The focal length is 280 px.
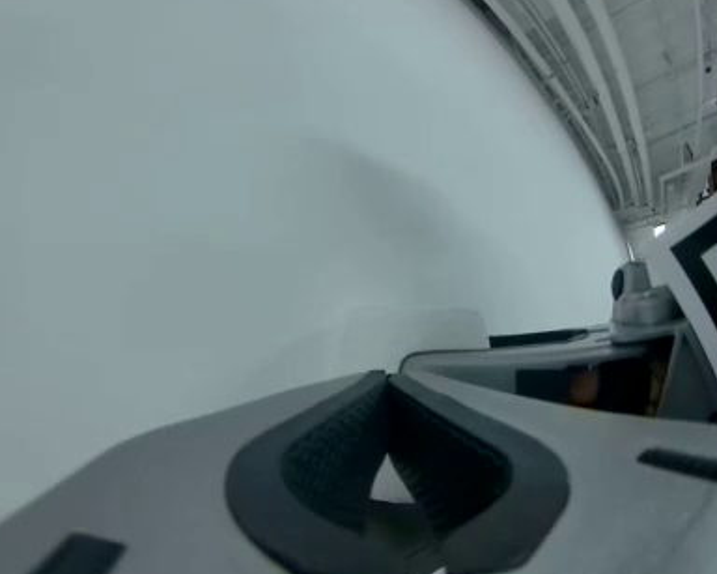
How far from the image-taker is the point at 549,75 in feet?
3.381

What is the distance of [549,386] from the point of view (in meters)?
0.100

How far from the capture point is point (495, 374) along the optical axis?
0.114 meters

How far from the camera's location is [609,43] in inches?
30.75

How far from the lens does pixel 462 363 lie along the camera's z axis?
0.126 m

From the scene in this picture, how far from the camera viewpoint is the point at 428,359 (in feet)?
0.463

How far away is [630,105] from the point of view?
110.8cm

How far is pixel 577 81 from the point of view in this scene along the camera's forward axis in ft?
3.656

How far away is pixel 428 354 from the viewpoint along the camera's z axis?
14.7cm
